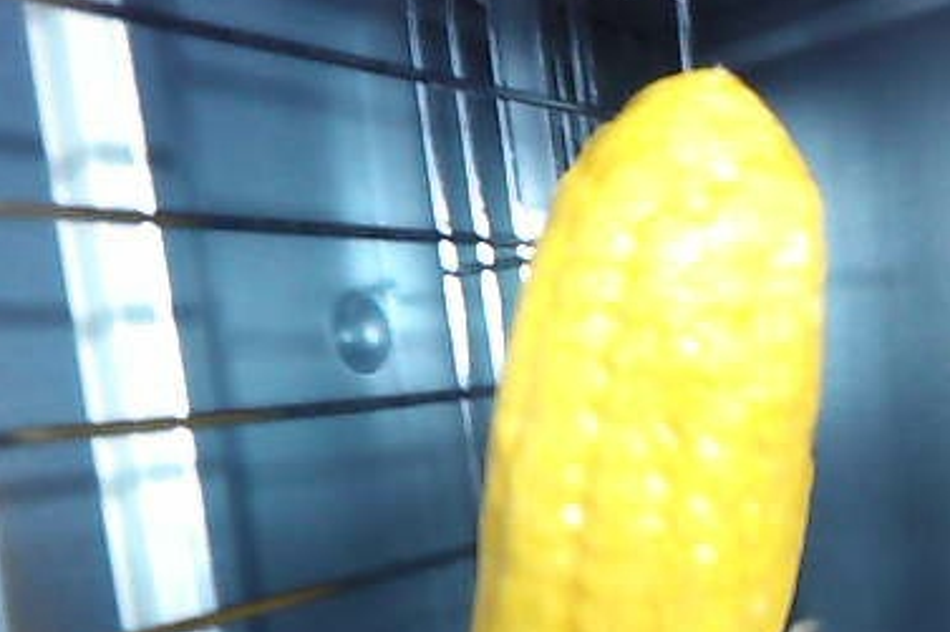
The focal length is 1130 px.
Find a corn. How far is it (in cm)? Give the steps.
Pixel: (663, 512)
Endpoints: (480, 567), (793, 602)
Size in pixels = sqrt((793 - 480)^2 + (602 - 567)^2) = 315 px
Real size ≈ 3.3 cm
Distance from the camera = focal length * real size / size in pixels = 1130 * 3.3 / 315 = 11.8 cm
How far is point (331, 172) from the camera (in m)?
0.245
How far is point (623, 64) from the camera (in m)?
0.303
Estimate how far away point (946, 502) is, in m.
0.304
